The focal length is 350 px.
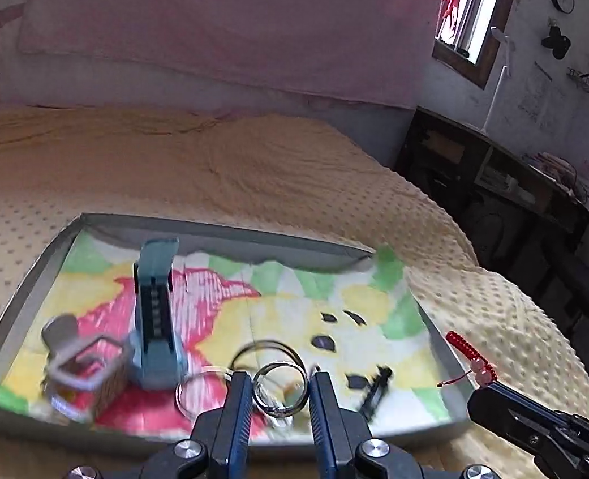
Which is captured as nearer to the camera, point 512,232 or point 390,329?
point 390,329

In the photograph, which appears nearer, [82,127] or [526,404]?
[526,404]

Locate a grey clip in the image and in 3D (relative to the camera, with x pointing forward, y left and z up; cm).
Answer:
[82,359], at (18.1, 13.5, -7.1)

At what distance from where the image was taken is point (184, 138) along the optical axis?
2.854 ft

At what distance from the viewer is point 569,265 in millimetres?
1053

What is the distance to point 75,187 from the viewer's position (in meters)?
0.50

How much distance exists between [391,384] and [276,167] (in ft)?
1.84

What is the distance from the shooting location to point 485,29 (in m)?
1.12

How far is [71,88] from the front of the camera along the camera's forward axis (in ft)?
2.74

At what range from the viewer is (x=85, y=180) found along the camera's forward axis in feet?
1.76

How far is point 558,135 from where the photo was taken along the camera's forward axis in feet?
4.87

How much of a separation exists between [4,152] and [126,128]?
343 millimetres

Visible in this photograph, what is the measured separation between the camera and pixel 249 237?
15.05 inches

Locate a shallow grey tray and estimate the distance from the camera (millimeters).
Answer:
(20,297), 197 millimeters

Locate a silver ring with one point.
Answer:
(280, 390)

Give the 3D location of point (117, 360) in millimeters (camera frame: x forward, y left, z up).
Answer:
(177, 104, -68)

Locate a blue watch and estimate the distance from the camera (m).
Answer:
(155,331), 0.193 m

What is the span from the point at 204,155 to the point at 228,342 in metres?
0.64

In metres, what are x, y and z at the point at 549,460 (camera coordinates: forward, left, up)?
(0.088, -0.102, -0.079)

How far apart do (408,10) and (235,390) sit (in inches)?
51.22

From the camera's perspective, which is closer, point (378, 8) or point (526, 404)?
point (526, 404)
